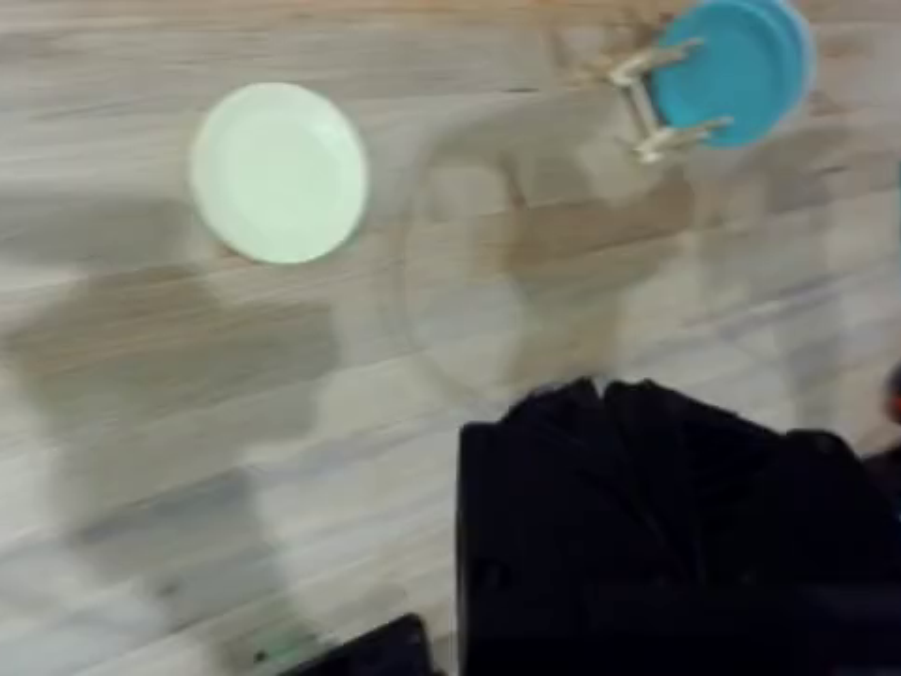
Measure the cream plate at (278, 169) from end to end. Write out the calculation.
Actual size: about 11.5 cm
Edges: (278, 83), (278, 263)
Size in the image = 263 - 83 = 180 px
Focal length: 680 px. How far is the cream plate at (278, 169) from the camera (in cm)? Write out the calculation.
Depth = focal length * actual size / size in the image = 680 * 11.5 / 180 = 43.4 cm
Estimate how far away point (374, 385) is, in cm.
49.6
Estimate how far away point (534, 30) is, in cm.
53.6
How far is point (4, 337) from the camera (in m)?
0.383
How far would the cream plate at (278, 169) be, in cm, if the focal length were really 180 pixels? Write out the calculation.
Depth = focal length * actual size / size in the image = 180 * 11.5 / 180 = 11.5 cm
